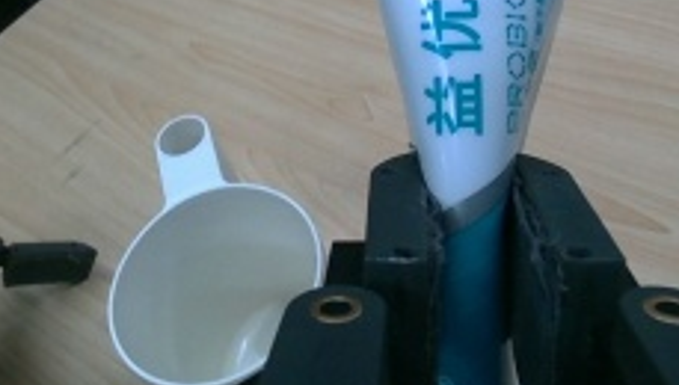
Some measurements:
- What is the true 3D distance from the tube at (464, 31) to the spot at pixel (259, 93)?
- In the real scene, the tube at (464, 31) and the spot at pixel (259, 93) are separated by 13.2 inches, point to point.
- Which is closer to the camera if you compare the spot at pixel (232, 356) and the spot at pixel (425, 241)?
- Looking at the spot at pixel (232, 356) and the spot at pixel (425, 241), the camera sits closer to the spot at pixel (425, 241).
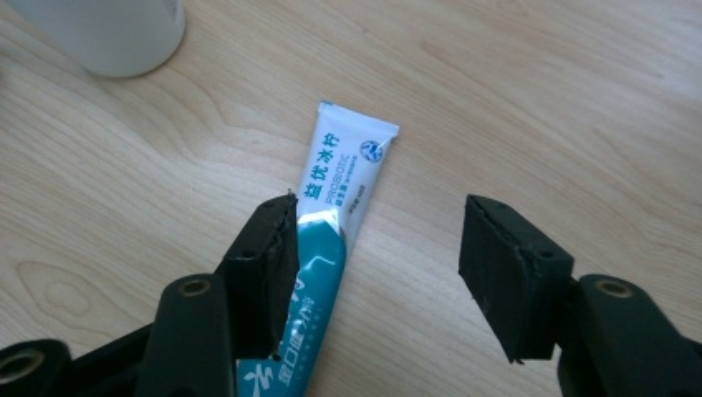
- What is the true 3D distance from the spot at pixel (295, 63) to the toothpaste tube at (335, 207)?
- In the real scene, the spot at pixel (295, 63) and the toothpaste tube at (335, 207) are separated by 3.9 inches, point to point.
